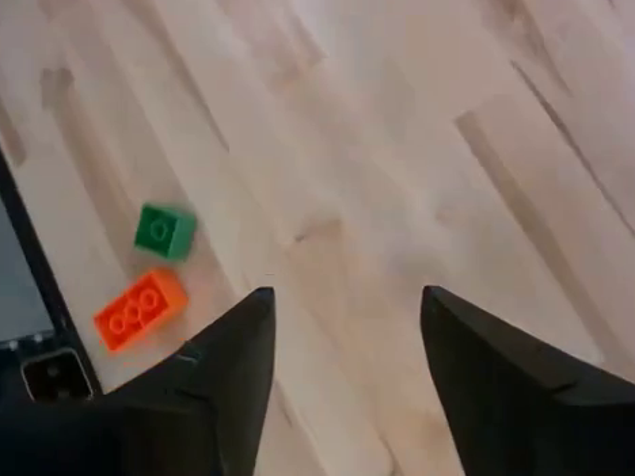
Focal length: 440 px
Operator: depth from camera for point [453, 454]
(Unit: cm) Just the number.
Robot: 26.0
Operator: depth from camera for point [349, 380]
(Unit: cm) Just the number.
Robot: 28.0
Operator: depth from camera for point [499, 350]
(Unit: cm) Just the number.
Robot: 7.2
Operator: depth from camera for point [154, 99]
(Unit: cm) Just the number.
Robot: 32.9
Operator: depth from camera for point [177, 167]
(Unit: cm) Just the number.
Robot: 32.2
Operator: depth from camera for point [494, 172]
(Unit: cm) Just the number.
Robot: 25.3
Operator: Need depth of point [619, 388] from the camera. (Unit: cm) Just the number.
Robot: 6.2
